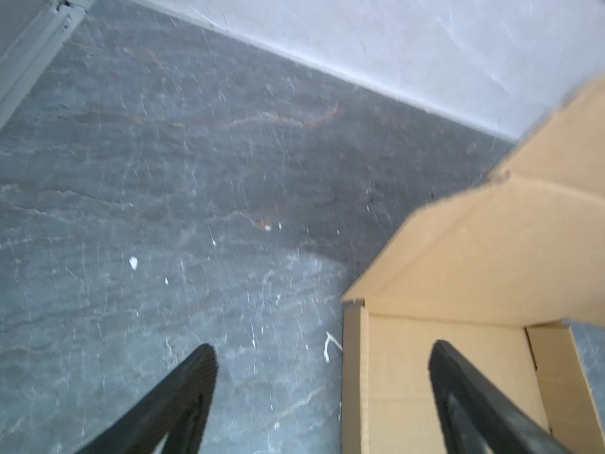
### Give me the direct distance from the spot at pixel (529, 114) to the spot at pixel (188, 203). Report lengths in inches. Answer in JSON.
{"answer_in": 24.8}

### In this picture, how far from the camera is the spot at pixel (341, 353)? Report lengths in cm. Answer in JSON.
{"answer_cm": 27.2}

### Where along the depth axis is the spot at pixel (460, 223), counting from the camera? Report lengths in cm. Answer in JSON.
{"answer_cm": 14.1}

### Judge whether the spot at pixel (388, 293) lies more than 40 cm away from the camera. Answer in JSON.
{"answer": false}

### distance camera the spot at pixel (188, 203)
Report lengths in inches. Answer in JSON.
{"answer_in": 11.3}

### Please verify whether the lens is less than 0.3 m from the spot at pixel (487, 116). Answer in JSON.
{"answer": false}

